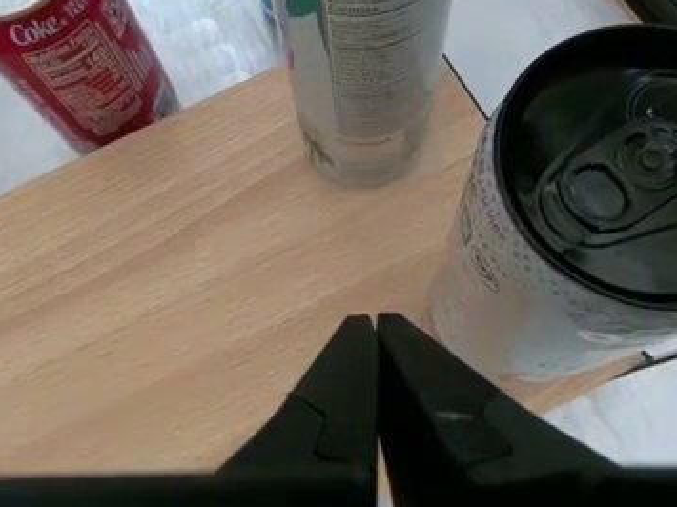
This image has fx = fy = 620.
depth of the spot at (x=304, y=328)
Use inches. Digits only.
10.3
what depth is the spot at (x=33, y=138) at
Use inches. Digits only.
13.6
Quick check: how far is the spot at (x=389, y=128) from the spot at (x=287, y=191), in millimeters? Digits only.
63
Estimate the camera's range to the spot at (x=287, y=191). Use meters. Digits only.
0.280
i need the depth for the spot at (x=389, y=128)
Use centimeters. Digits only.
23.9
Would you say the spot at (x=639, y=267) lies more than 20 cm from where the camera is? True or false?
false
